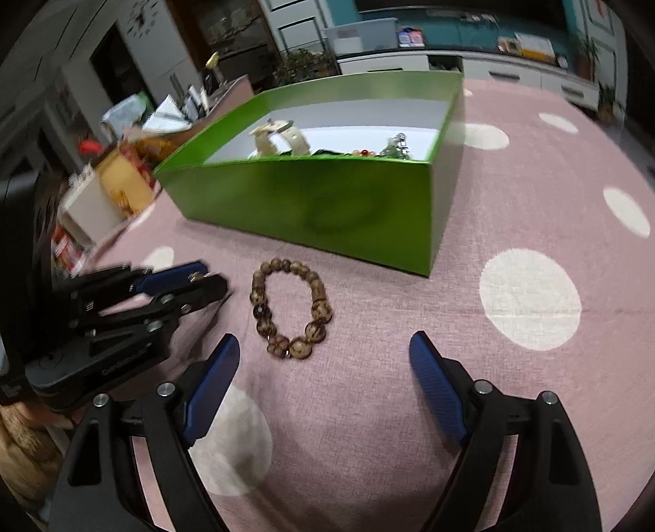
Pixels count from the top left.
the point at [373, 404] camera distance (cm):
10.8
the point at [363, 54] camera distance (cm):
125.9
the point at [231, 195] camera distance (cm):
17.4
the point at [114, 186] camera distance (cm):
30.5
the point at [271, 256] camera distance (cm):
19.0
